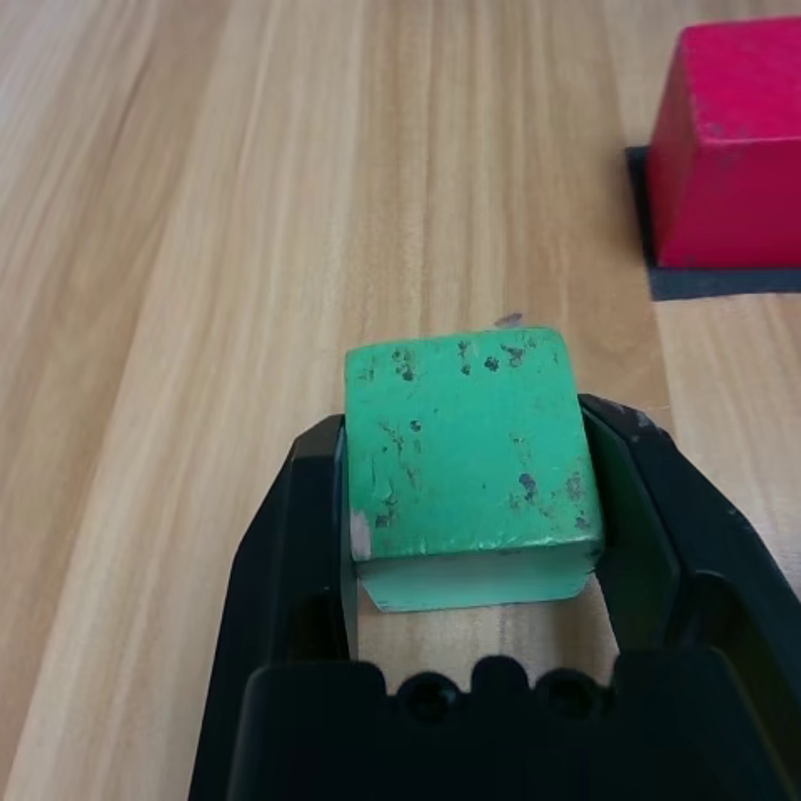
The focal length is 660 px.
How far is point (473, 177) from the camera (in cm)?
19.6
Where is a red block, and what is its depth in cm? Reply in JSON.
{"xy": [781, 132], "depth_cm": 13.5}
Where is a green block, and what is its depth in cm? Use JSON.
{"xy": [473, 493], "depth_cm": 10.6}
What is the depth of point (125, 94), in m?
0.24
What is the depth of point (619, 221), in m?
0.18
